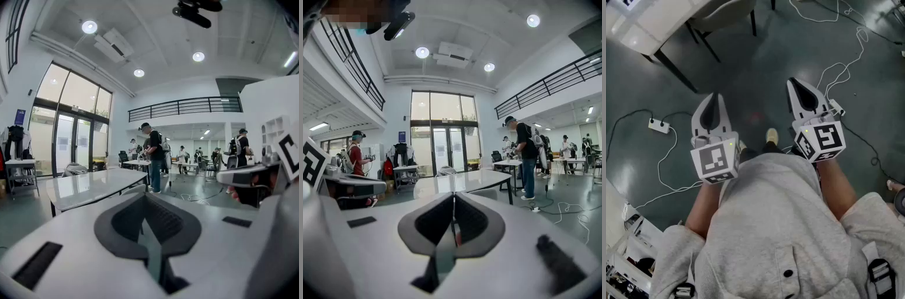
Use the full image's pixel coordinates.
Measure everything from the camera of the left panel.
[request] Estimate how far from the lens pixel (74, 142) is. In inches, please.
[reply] Approximately 113.6 in.
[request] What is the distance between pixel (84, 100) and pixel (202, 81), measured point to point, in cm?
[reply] Approximately 607.6 cm.
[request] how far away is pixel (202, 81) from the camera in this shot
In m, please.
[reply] Approximately 3.769 m.
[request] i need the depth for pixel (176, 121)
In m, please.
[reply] Approximately 4.164 m.
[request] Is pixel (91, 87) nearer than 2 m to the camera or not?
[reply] No.
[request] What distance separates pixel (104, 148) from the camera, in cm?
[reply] Approximately 431.9 cm.
